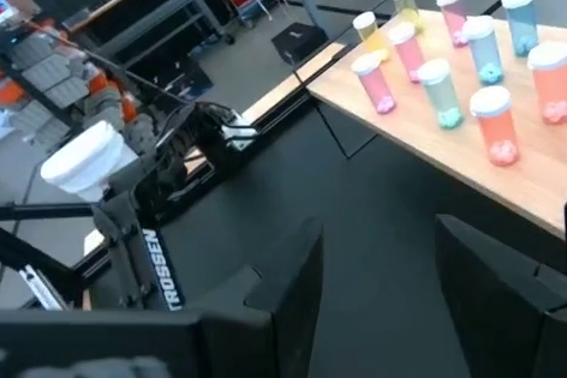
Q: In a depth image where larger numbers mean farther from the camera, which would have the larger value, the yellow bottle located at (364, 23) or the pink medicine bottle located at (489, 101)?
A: the yellow bottle
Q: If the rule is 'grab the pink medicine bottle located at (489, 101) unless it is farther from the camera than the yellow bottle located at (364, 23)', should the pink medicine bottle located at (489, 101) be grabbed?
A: yes
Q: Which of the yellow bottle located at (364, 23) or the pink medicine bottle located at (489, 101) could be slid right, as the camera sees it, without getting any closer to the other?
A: the pink medicine bottle
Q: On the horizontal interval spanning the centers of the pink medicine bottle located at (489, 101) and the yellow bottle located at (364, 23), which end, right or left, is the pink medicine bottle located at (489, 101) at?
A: right
